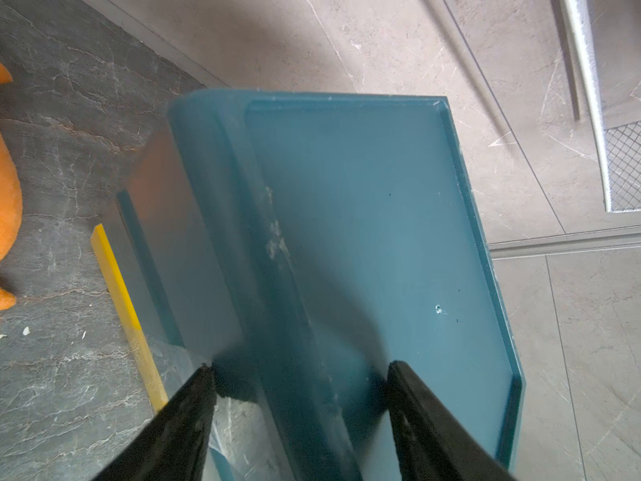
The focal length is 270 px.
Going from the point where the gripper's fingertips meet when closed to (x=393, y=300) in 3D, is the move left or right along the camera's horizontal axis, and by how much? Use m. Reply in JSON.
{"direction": "right", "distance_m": 0.037}

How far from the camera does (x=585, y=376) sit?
0.639 metres

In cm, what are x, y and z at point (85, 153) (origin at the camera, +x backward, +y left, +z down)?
(-21.5, 20.3, -7.0)

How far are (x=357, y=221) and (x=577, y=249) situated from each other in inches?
32.95

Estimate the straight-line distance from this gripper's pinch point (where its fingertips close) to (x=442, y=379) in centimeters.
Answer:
7.4

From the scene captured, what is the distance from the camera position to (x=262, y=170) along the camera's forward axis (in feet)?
0.250

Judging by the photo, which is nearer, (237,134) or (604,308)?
(237,134)

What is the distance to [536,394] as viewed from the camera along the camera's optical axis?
686mm

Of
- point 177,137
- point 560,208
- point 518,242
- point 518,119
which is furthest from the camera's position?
point 518,242

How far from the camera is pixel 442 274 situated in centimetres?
15.0

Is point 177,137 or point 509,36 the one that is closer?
point 177,137

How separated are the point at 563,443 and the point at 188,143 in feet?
2.969

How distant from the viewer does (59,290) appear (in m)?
0.193

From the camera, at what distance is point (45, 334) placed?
185 millimetres

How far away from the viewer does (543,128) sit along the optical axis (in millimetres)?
383

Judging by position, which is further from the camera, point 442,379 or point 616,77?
point 616,77

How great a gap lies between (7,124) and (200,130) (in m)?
0.241

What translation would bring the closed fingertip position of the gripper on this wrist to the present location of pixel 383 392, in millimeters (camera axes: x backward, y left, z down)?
(-2, -29, 3)

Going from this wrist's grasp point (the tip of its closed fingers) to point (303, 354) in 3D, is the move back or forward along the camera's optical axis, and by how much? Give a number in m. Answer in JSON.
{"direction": "back", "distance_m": 0.023}

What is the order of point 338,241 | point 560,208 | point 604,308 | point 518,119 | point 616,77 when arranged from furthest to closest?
1. point 604,308
2. point 560,208
3. point 518,119
4. point 616,77
5. point 338,241

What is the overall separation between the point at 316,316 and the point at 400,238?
61mm

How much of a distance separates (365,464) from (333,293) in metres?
0.050

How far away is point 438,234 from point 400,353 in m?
0.071

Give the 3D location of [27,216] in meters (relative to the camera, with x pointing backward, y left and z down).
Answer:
(-0.185, 0.221, -0.017)

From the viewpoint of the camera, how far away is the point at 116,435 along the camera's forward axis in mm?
208

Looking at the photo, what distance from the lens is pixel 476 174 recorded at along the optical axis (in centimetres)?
49.3

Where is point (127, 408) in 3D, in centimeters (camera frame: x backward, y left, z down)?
(-21.5, 16.0, 12.9)
